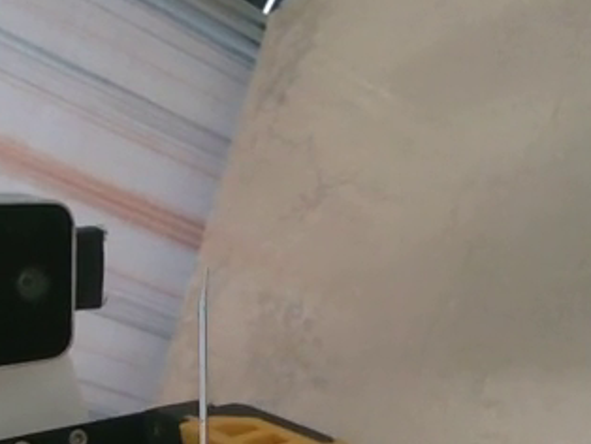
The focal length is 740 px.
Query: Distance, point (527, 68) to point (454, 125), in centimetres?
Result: 5.6
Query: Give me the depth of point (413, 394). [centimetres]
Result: 42.5
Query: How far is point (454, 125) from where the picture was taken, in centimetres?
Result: 49.6
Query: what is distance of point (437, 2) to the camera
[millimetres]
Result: 571
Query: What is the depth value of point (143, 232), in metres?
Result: 0.800
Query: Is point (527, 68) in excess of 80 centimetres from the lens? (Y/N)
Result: N.
